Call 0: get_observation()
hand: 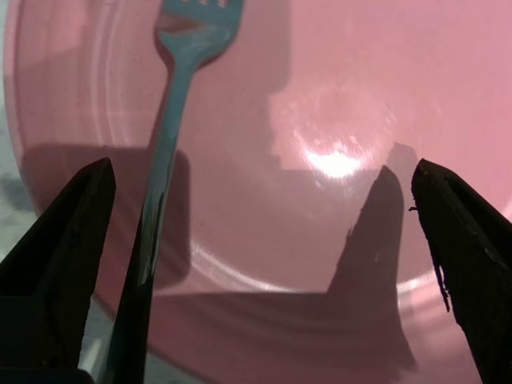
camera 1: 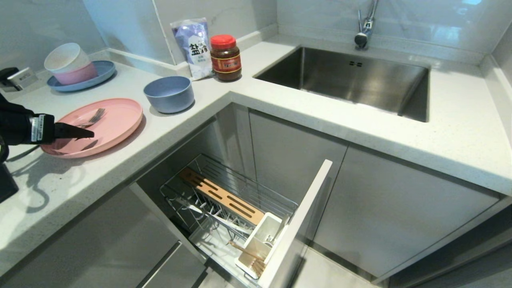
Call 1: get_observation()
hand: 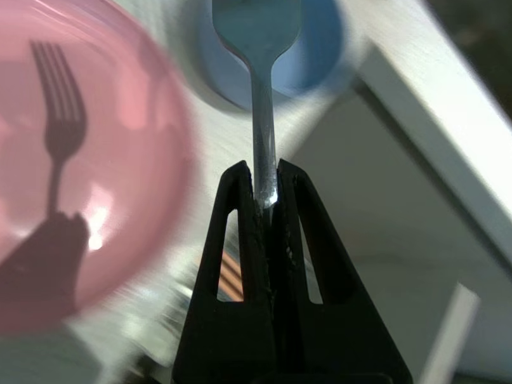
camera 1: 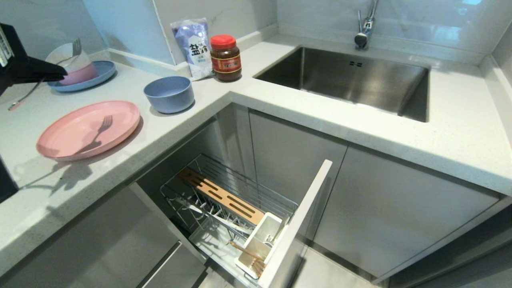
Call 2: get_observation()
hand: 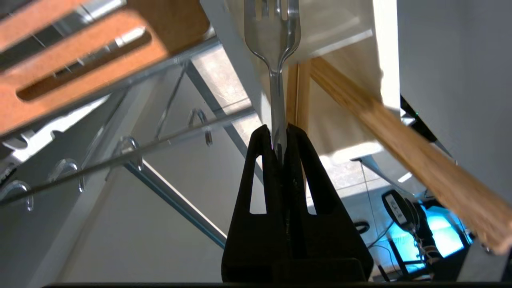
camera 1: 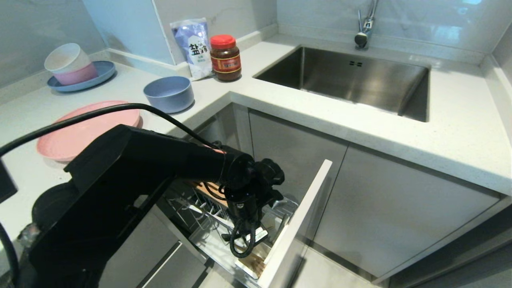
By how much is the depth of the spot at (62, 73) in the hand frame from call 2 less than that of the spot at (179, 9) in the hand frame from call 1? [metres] 0.154
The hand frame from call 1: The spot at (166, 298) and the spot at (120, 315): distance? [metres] 0.030
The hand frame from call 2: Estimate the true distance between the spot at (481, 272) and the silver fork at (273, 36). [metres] 0.318
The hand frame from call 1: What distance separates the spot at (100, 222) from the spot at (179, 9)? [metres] 0.178
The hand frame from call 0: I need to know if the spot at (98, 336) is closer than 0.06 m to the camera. no
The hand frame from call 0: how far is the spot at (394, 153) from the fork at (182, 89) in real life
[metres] 0.070
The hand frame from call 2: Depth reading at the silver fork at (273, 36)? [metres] 0.123
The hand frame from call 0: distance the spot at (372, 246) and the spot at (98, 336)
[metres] 0.096
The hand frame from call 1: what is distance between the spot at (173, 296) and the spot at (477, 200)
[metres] 0.389
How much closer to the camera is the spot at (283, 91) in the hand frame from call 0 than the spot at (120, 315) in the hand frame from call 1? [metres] 0.110
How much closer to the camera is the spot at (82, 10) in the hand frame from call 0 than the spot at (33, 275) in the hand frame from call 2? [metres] 0.143
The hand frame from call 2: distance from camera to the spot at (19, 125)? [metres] 0.187
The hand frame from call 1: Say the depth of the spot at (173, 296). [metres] 0.262
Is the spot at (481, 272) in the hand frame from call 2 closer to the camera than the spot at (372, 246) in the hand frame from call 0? no
